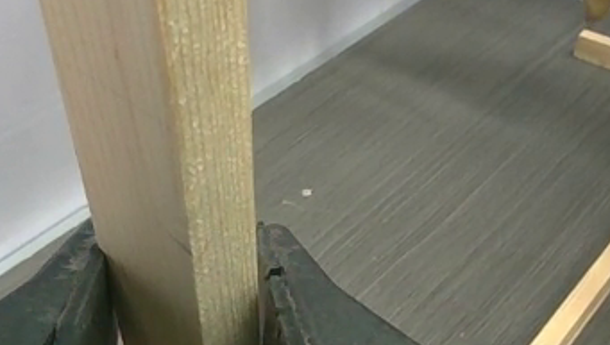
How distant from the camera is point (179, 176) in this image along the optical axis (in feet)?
0.28

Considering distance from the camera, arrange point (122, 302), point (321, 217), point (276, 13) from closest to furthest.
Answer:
point (122, 302) < point (321, 217) < point (276, 13)

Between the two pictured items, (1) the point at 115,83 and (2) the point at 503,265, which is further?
(2) the point at 503,265

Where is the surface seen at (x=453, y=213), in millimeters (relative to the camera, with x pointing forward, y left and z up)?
(594, -107, -30)

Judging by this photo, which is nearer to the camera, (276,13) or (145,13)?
(145,13)

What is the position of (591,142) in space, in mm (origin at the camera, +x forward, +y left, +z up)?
(654, -225, 25)

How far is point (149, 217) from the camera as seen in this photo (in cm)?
9.5

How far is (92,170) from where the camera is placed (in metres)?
0.10

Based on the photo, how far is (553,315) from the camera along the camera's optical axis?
1.715 feet

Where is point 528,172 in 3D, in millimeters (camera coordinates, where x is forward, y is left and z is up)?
(627, -170, 1)

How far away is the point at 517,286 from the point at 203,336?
1.541ft

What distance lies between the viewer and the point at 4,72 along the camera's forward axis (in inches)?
19.70

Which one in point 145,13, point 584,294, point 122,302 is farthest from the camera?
point 584,294

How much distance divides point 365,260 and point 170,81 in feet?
1.61

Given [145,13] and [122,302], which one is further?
[122,302]

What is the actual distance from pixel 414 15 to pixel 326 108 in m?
0.18

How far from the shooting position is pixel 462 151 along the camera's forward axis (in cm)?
64.7

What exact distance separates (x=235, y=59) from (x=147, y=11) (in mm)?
13

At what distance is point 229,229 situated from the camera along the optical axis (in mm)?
96

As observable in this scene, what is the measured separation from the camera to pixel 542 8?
2.650ft

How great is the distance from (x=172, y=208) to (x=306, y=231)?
0.49m

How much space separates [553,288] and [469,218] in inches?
3.08

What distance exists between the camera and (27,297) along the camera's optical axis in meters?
0.10
